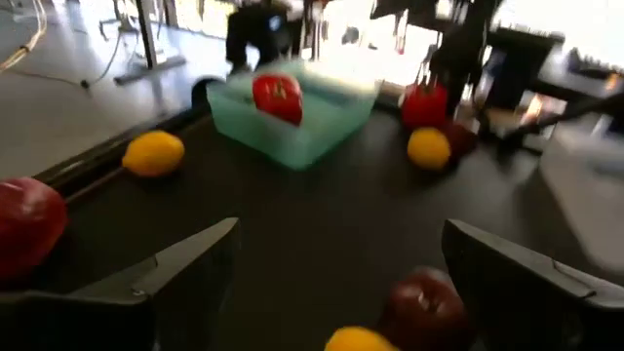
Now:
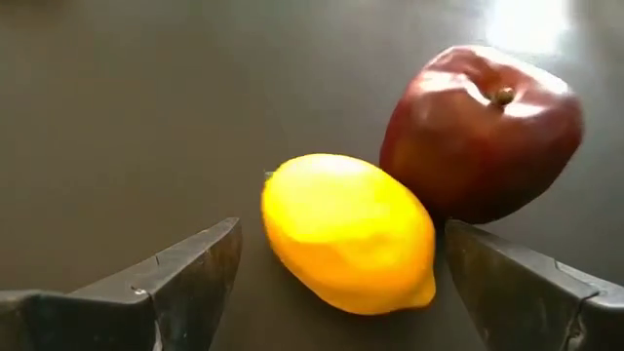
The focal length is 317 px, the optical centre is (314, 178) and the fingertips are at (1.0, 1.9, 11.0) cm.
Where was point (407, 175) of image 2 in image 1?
[394, 337]
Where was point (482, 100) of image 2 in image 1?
[424, 306]
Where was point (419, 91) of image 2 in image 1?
[400, 295]
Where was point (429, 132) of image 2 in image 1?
[405, 319]
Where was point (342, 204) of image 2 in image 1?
out of view
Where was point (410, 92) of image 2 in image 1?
[396, 294]
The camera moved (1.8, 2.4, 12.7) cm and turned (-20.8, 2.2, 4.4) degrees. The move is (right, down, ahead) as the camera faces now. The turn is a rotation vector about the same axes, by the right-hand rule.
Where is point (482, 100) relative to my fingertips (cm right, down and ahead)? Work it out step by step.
Same point in image 1: (424, 306)
Lens distortion: small
With the camera's turn undone = (424, 306) rotated by (20.8, -2.2, -4.4) degrees = (408, 176)
Disparity in y = 176 - 100 = 76 px
Pixels from centre = 176 - 178 = -2 px
Depth = (focal length * move down - pixels from centre * move ahead) / disparity = (317 * 2.4 - (-2) * 12.7) / 76 = (760.8 - (-25.4)) / 76 = 786.2 / 76 = 10.3 cm
Right of the camera = (x - centre x) * depth / focal length = (482 - 314) * 10.3 / 317 = 5.5 cm
Down from the camera = (y - centre y) * depth / focal length = (100 - 178) * 10.3 / 317 = -2.5 cm
Offset = (right, down, depth) - fingertips = (5.5, -2.5, 10.3) - (1.0, 1.9, 11.0) = (4.5, -4.4, -0.7) cm
If I closed now, would that point be between the fingertips? no
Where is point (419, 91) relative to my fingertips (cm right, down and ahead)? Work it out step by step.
Same point in image 1: (400, 295)
Lens distortion: small
With the camera's turn undone = (400, 295) rotated by (20.8, -2.2, -4.4) degrees = (386, 169)
Disparity in y = 169 - 91 = 78 px
Pixels from centre = 169 - 178 = -9 px
Depth = (focal length * move down - pixels from centre * move ahead) / disparity = (317 * 2.4 - (-9) * 12.7) / 78 = (760.8 - (-114.3)) / 78 = 875.1 / 78 = 11.2 cm
Right of the camera = (x - centre x) * depth / focal length = (419 - 314) * 11.2 / 317 = 3.7 cm
Down from the camera = (y - centre y) * depth / focal length = (91 - 178) * 11.2 / 317 = -3.1 cm
Offset = (right, down, depth) - fingertips = (3.7, -3.1, 11.2) - (1.0, 1.9, 11.0) = (2.7, -5.0, 0.2) cm
If I closed now, would that point be between the fingertips? no
